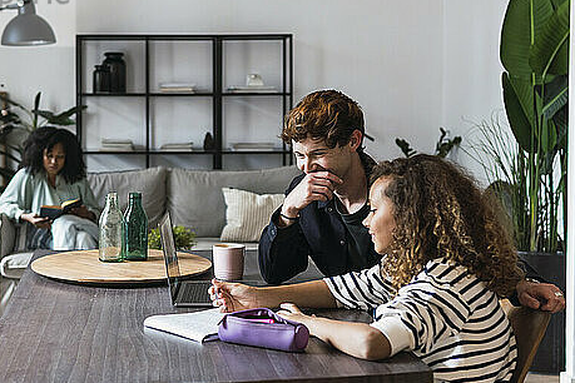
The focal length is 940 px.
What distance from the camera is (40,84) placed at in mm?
6730

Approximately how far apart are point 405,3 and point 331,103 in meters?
4.54

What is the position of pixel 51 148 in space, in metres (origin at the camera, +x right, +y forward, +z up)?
(-1.32, 5.27, 0.24)

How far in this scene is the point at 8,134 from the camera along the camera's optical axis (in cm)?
665

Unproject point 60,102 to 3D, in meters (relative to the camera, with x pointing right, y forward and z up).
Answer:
(-1.63, 6.74, 0.64)

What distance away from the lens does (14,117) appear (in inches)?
262

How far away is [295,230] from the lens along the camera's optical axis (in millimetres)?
2608

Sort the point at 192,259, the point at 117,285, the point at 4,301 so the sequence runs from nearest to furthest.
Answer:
the point at 117,285 < the point at 192,259 < the point at 4,301

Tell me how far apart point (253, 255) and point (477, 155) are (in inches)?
124

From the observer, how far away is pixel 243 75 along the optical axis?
22.2 feet

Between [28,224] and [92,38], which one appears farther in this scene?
[92,38]

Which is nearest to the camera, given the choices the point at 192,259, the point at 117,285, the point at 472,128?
the point at 117,285

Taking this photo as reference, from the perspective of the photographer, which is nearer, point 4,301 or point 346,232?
point 346,232

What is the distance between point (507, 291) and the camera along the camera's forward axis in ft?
6.39

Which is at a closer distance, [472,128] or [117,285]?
[117,285]

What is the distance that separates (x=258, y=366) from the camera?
1.65 meters

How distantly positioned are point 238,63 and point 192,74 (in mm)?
343

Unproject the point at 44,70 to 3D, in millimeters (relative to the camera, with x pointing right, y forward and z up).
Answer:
(-1744, 6728, 868)

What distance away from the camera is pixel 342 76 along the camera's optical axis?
270 inches

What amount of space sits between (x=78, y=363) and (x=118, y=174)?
4506 mm

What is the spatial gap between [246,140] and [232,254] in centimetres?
430

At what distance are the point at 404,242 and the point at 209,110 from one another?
16.3 ft

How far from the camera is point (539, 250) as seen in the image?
4.50 m
